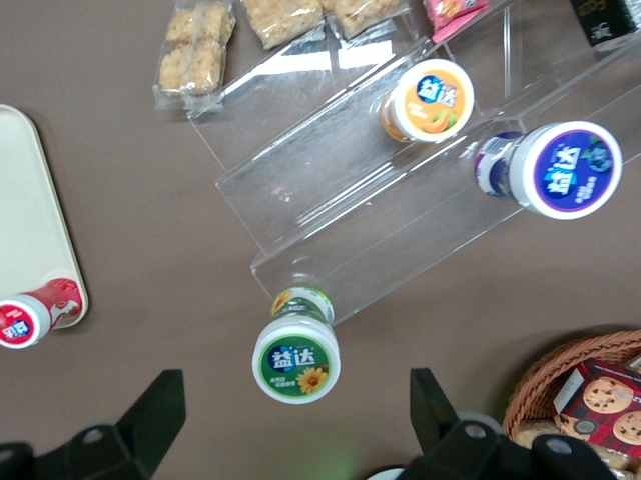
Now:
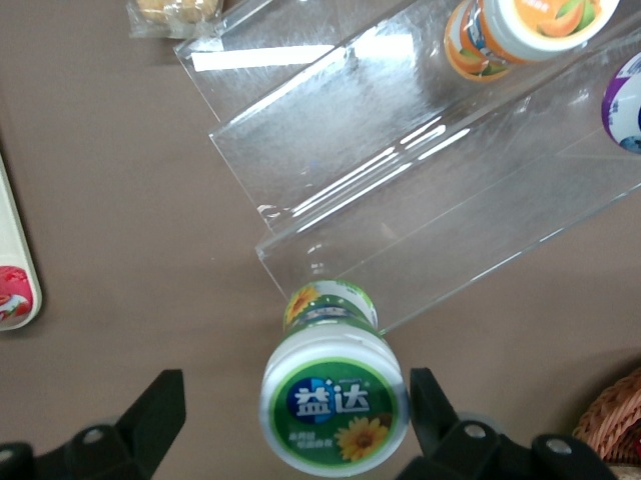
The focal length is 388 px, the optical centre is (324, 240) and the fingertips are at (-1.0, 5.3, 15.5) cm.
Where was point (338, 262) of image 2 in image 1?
[311, 272]
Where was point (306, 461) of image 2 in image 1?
[281, 394]
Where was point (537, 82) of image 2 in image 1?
[434, 152]
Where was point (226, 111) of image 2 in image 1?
[227, 160]
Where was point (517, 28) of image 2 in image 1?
[408, 127]
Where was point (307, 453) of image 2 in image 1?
[282, 389]
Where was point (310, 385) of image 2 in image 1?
[280, 350]
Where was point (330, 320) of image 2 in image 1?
[293, 313]
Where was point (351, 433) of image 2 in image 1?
[305, 377]
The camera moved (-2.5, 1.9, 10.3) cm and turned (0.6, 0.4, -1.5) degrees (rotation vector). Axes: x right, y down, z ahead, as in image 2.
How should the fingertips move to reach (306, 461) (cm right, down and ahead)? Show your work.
Match in image 1: (281, 394)
Lens distortion: small
Corrected for the turn = (281, 394) rotated by (-0.6, -0.4, 1.5) degrees = (274, 398)
Disparity in y = 398 - 461 = -63 px
Pixels from centre = 398 - 240 = 158 px
Depth = (focal length * move down - pixels from centre * move ahead) / disparity = (388 * 1.9 - 158 * 10.3) / (-63) = (737.2 - 1627.4) / (-63) = -890.2 / (-63) = 14.1 cm
Right of the camera = (x - centre x) * depth / focal length = (306 - 324) * 14.1 / 388 = -0.7 cm
Down from the camera = (y - centre y) * depth / focal length = (461 - 240) * 14.1 / 388 = 8.0 cm
Offset = (right, down, depth) - fingertips = (-0.7, 8.0, 14.1) - (-1.0, 5.3, 15.5) = (0.3, 2.7, -1.4) cm
Is that point where the fingertips would close? no
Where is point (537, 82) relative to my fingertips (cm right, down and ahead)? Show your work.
Match in image 1: (434, 152)
Lens distortion: small
Corrected for the turn = (434, 152) rotated by (-0.6, -0.4, 1.5) degrees = (433, 159)
Disparity in x = 433 - 537 = -104 px
Pixels from centre = 433 - 324 = 109 px
Depth = (focal length * move right - pixels from centre * move ahead) / disparity = (388 * (-2.5) - 109 * 10.3) / (-104) = (-970 - 1122.7) / (-104) = -2092.7 / (-104) = 20.1 cm
Right of the camera ≈ 11.2 cm
Down from the camera ≈ -8.3 cm
Offset = (right, down, depth) - fingertips = (11.2, -8.3, 20.1) - (-1.0, 5.3, 15.5) = (12.2, -13.6, 4.6) cm
Is that point where the fingertips would close? no
